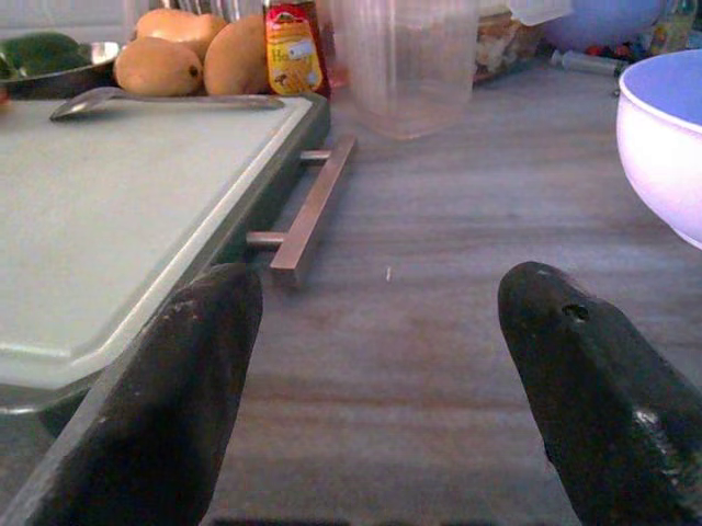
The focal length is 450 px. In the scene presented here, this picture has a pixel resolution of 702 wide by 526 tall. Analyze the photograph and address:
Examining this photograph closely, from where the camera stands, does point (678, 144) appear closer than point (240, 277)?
No

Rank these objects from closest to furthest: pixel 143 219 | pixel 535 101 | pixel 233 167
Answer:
pixel 143 219 < pixel 233 167 < pixel 535 101

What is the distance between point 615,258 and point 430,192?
0.10 m

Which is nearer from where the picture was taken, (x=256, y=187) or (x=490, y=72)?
(x=256, y=187)

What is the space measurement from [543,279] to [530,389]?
0.02 m

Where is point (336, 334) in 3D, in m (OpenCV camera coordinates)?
(-0.007, 0.027, 0.166)

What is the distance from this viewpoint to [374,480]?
0.12 m

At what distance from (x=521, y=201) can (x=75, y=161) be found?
10.08 inches

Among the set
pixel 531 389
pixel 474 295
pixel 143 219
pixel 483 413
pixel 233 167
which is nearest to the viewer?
pixel 531 389

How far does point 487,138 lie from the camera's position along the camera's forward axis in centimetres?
29.4

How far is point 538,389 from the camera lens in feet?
0.28

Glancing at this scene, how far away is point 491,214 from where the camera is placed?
0.22m

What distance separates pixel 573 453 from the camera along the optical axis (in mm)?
71

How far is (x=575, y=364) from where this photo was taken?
0.226 ft

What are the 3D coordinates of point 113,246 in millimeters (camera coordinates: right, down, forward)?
(-102, -7, 189)

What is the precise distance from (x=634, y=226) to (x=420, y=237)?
0.10 meters

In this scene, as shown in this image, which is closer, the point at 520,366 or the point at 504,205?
the point at 520,366

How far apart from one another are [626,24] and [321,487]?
48.5 centimetres

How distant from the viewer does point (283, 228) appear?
221 millimetres

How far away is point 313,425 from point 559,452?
8.0cm

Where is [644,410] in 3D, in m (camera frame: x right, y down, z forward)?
(0.037, 0.019, 0.057)

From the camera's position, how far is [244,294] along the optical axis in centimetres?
9.0

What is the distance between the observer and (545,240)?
0.659 ft
